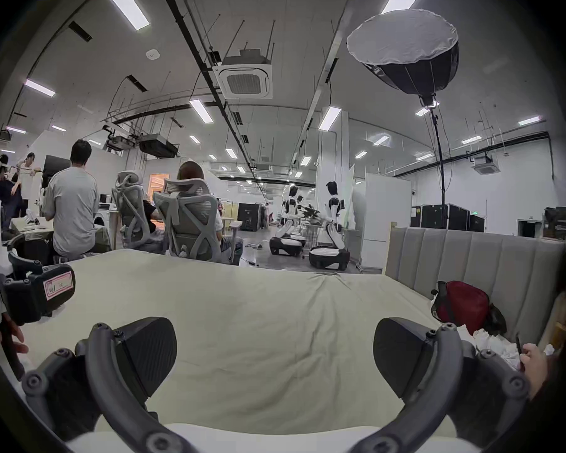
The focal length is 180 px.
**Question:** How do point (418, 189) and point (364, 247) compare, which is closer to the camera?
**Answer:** That's point (364, 247).

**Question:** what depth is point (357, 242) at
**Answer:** Close to 3.20 meters.

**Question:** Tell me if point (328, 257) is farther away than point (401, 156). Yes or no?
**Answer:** no

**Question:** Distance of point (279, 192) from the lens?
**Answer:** It's roughly 8.04 meters from the lens.

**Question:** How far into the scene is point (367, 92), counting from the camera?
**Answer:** Somewhere near 4.15 meters.

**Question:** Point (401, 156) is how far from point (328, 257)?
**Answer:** About 7.25 meters apart.

